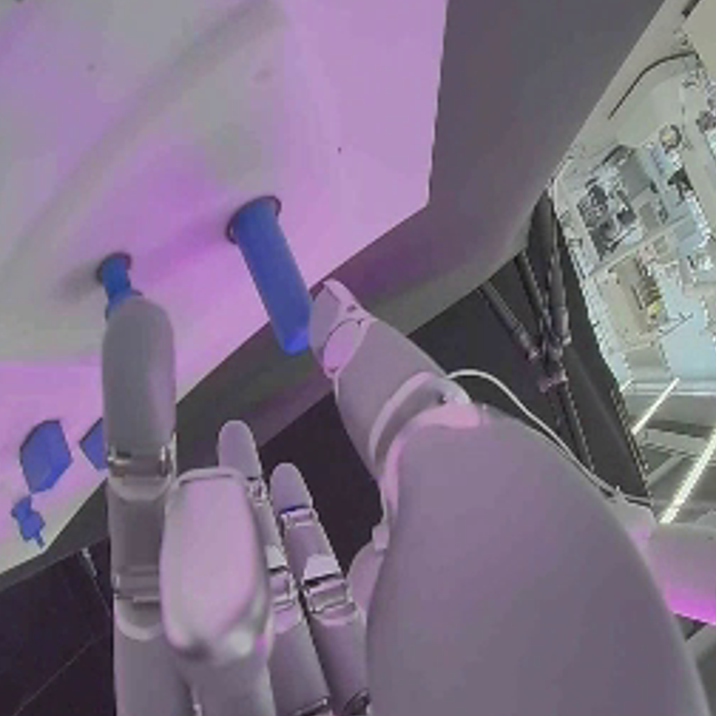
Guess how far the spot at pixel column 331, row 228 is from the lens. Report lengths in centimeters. 19.0
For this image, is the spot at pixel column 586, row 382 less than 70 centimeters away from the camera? no
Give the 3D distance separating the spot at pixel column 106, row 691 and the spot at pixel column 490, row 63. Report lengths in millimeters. 1013
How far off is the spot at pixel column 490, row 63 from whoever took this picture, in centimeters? 14.1
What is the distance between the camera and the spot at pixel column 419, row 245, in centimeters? 29.6
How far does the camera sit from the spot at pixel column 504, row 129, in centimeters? 19.8
